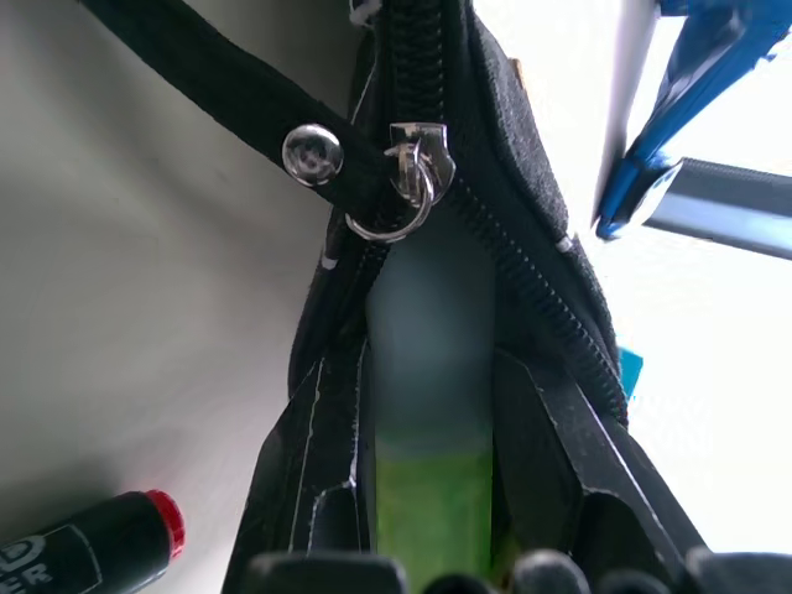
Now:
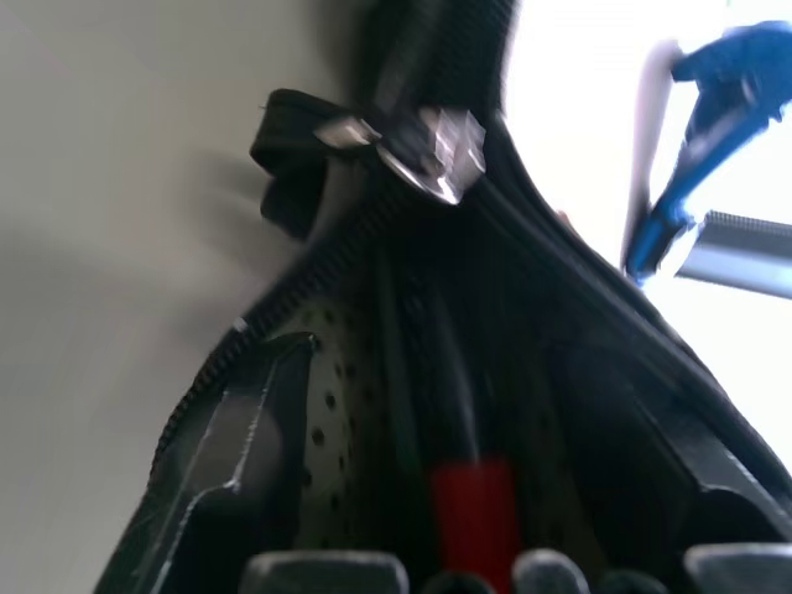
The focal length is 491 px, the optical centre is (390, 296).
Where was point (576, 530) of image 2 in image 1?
on the gripper
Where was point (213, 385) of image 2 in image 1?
on the gripper
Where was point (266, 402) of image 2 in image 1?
on the gripper
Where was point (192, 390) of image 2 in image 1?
on the gripper
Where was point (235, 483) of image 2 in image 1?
on the gripper
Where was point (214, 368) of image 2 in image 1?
on the gripper
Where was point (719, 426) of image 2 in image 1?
on the gripper
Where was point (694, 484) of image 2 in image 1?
on the gripper
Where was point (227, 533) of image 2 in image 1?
on the gripper
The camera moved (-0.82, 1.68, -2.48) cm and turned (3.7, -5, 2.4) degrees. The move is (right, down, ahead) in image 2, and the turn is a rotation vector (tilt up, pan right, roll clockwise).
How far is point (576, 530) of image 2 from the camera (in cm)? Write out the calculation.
Same point in image 1: it moves with the camera, so can't triangulate
Depth by eye ≈ 6.9 cm
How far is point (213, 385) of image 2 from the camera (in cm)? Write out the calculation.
Same point in image 1: it moves with the camera, so can't triangulate
Depth by eye ≈ 7.1 cm
